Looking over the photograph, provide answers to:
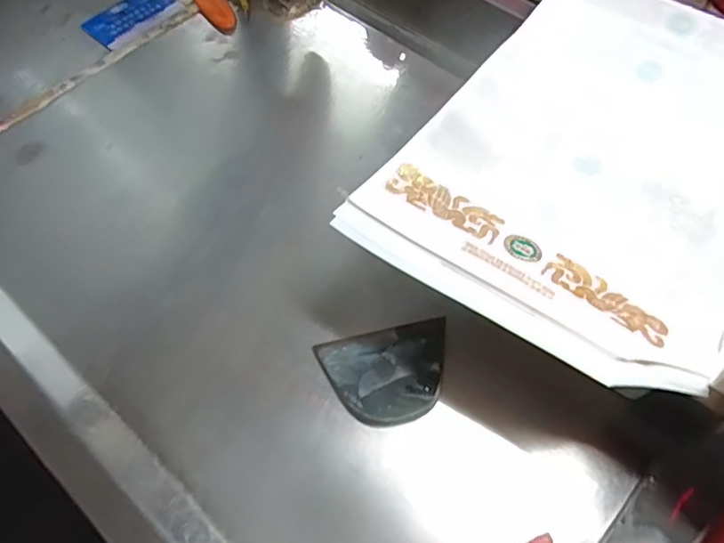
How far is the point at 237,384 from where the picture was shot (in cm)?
35.5

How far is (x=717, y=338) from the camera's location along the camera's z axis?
1.018 feet

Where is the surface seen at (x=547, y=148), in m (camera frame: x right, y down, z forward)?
(0.121, -0.080, 0.368)

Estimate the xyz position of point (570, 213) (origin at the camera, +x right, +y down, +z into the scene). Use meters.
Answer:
(0.129, -0.036, 0.349)

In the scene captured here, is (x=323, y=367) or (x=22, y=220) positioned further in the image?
(x=22, y=220)

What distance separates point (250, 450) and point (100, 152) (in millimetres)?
310

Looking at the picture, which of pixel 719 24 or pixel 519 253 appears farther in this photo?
pixel 719 24

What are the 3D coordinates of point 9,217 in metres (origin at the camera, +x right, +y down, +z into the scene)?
(-0.282, -0.043, 0.453)

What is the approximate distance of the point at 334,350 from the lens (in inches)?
14.22

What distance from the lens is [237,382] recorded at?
35.5 cm

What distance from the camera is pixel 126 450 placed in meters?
0.331

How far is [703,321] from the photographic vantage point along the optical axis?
1.034ft

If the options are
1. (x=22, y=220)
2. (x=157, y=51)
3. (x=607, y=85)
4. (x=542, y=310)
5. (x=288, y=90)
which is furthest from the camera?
(x=288, y=90)

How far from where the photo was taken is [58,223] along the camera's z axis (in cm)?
49.2

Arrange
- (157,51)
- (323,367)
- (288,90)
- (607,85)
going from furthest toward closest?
(288,90), (157,51), (607,85), (323,367)

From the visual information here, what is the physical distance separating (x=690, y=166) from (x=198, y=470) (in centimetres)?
36.6

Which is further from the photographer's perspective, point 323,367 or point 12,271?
point 12,271

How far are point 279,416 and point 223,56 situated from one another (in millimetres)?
346

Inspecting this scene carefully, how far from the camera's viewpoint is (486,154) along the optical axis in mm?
358

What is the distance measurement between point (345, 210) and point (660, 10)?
0.968 ft

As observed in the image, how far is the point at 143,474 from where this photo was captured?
1.062 ft

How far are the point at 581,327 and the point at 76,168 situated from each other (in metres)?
0.423

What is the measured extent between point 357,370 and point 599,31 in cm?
29.4
